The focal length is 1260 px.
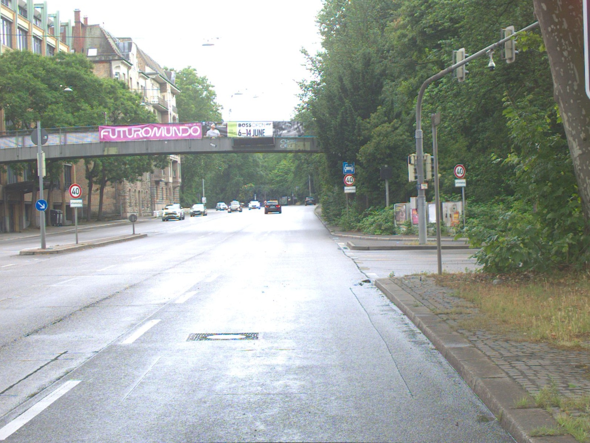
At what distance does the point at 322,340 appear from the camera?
1422 cm

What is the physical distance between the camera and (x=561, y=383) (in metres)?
9.87

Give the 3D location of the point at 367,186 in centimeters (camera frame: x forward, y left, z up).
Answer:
(6340, -363, 172)

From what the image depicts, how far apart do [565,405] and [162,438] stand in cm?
273

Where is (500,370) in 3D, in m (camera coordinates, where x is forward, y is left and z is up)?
(10.63, -1.73, -1.24)

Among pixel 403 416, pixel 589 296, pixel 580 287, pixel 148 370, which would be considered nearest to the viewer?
pixel 403 416

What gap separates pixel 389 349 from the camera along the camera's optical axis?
1325 cm

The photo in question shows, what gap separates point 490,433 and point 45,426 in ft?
10.00

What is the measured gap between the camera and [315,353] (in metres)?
13.0

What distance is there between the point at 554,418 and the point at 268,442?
6.26ft

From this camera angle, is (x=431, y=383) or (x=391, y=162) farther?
(x=391, y=162)

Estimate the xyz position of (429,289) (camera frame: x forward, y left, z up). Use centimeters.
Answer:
(2029, -215, -108)

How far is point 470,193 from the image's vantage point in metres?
54.3

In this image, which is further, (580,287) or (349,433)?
(580,287)

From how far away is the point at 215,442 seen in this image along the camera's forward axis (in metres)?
8.16

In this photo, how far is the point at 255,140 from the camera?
244 feet

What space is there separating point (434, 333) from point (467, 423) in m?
5.33

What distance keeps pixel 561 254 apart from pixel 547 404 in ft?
42.0

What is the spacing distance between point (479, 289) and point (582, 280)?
2.36 m

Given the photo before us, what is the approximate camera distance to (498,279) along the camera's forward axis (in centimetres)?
2159

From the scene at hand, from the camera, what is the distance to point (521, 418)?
27.9ft

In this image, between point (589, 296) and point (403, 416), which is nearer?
point (403, 416)

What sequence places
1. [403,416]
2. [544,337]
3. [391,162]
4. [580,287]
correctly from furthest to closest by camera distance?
[391,162]
[580,287]
[544,337]
[403,416]
